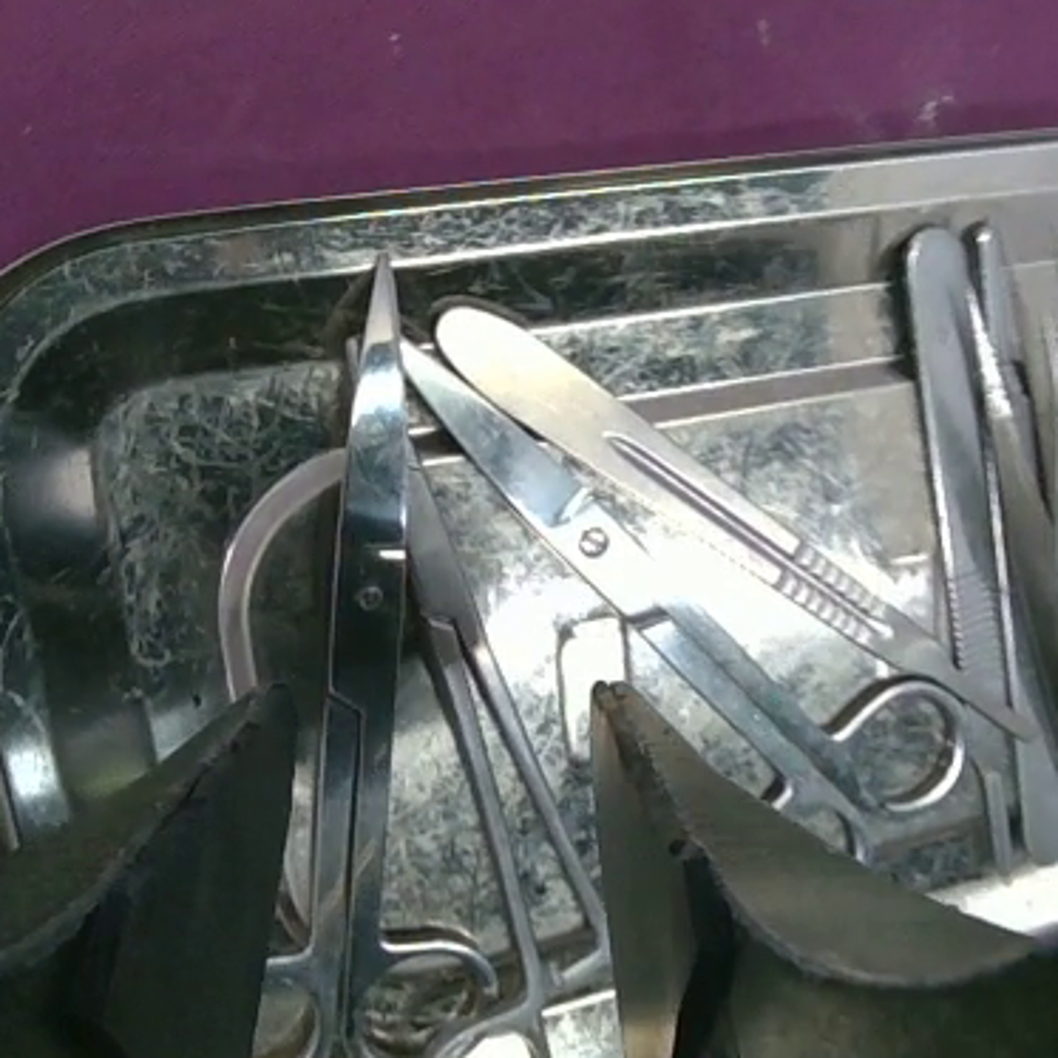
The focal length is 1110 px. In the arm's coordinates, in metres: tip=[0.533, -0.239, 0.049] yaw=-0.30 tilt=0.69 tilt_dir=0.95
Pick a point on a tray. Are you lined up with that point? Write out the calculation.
Tray: at (137, 378)
Spot straight below the gripper: (414, 646)
Error right in the picture ≈ -0.039 m
Error up in the picture ≈ 0.041 m
Picture right, in the arm's axes = (cos(yaw), sin(yaw)) = (cos(-0.30), sin(-0.30)) = (0.955, -0.296)
Picture up, in the arm's axes = (-sin(yaw), cos(yaw)) = (0.296, 0.955)
Move = error right × picture right + error up × picture up = -0.039 × (0.955, -0.296) + 0.041 × (0.296, 0.955) = (-0.025, 0.051) m
Goal = tip + move = (0.533, -0.239) + (-0.025, 0.051) = (0.508, -0.188) m
Length of the move = √((-0.025)² + 0.051²) = 0.057 m
Lined up (within 0.02 m)? 0.057 ≥ 0.02, so no
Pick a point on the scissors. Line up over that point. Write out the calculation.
Scissors: at (818, 787)
Spot straight below the gripper: (414, 646)
Error right in the picture ≈ 0.073 m
Error up in the picture ≈ -0.032 m
Picture right, in the arm's axes = (cos(yaw), sin(yaw)) = (cos(-0.30), sin(-0.30)) = (0.955, -0.296)
Picture up, in the arm's axes = (-sin(yaw), cos(yaw)) = (0.296, 0.955)
Move = error right × picture right + error up × picture up = 0.073 × (0.955, -0.296) + (-0.032) × (0.296, 0.955) = (0.060, -0.052) m
Goal = tip + move = (0.533, -0.239) + (0.060, -0.052) = (0.593, -0.291) m
Length of the move = √(0.060² + (-0.052)²) = 0.079 m
Already lined up (within 0.02 m)? 0.079 ≥ 0.02, so no
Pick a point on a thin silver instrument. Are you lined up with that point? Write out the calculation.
Thin silver instrument: at (509, 364)
Spot straight below the gripper: (414, 646)
Error right in the picture ≈ 0.014 m
Error up in the picture ≈ 0.043 m
Picture right, in the arm's axes = (cos(yaw), sin(yaw)) = (cos(-0.30), sin(-0.30)) = (0.955, -0.296)
Picture up, in the arm's axes = (-sin(yaw), cos(yaw)) = (0.296, 0.955)
Move = error right × picture right + error up × picture up = 0.014 × (0.955, -0.296) + 0.043 × (0.296, 0.955) = (0.026, 0.037) m
Goal = tip + move = (0.533, -0.239) + (0.026, 0.037) = (0.559, -0.202) m
Length of the move = √(0.026² + 0.037²) = 0.045 m
Lined up (within 0.02 m)? 0.045 ≥ 0.02, so no
